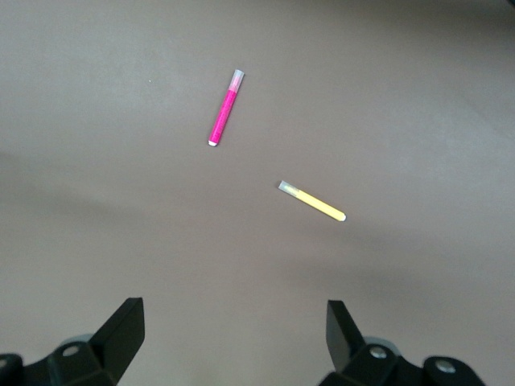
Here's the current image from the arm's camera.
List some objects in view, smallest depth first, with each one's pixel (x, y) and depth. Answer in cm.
- pink marker: [218, 128], 53.9 cm
- yellow marker: [285, 186], 56.0 cm

